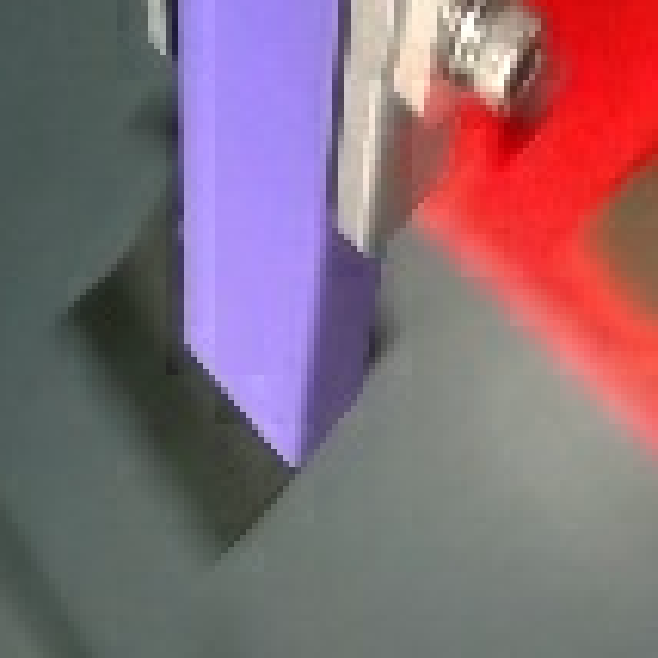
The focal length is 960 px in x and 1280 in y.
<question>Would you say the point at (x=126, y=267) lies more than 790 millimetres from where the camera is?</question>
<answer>No.</answer>
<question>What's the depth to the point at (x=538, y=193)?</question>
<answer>365 millimetres.</answer>
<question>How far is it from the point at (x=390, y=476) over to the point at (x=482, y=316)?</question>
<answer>71 millimetres.</answer>
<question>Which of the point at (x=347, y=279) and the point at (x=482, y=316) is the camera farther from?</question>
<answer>The point at (x=482, y=316).</answer>
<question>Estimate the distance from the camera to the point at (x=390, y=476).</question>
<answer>450 millimetres.</answer>
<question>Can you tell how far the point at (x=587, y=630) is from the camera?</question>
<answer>423 millimetres.</answer>
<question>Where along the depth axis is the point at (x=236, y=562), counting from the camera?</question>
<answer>483 millimetres.</answer>
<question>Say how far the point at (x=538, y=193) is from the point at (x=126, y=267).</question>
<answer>216 millimetres.</answer>
